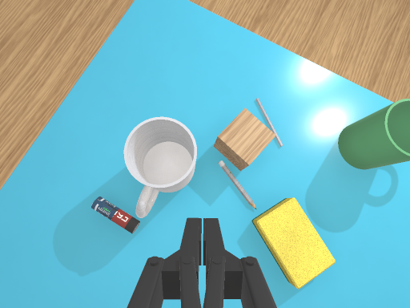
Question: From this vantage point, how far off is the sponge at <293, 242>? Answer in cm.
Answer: ~31.7 cm

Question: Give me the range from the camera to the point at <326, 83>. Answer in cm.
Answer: ~40.0 cm

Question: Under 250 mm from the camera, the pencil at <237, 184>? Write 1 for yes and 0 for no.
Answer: 0

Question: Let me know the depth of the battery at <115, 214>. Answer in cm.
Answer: ~32.1 cm

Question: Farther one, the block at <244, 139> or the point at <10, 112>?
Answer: The point at <10, 112>

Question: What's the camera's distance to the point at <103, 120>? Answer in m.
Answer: ~0.364 m

